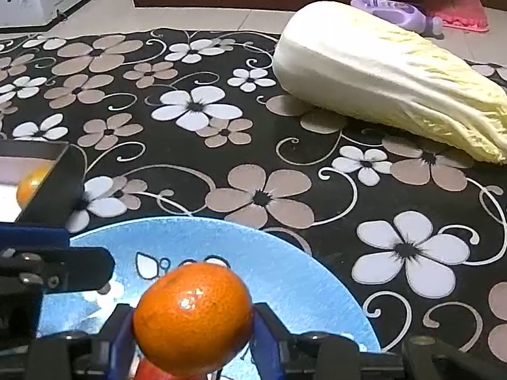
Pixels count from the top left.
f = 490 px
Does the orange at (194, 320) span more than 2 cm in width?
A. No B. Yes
B
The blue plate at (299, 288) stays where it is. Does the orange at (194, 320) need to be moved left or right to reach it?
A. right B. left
A
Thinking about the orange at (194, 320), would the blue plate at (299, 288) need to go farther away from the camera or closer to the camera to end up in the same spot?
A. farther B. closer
B
